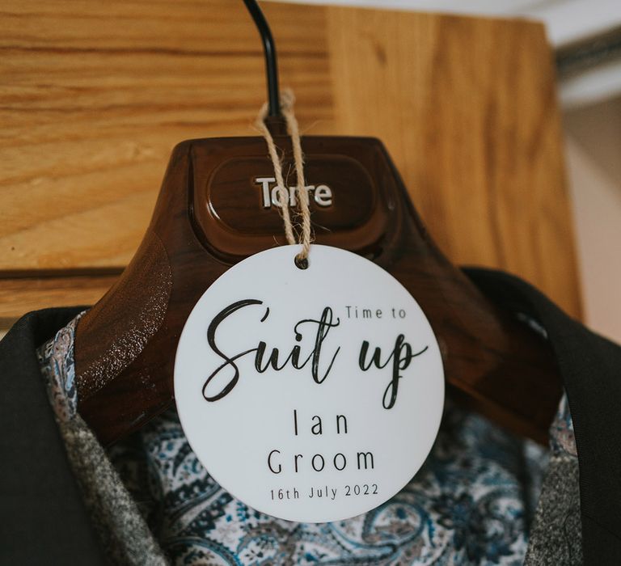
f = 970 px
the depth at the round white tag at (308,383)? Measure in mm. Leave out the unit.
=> 346
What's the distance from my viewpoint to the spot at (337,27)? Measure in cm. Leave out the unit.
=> 46.8
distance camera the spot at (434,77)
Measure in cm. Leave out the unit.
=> 48.4
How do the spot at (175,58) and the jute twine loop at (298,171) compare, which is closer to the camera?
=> jute twine loop at (298,171)
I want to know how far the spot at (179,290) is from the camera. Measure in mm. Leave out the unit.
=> 352
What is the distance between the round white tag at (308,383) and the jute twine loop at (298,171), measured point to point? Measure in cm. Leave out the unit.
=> 7.8
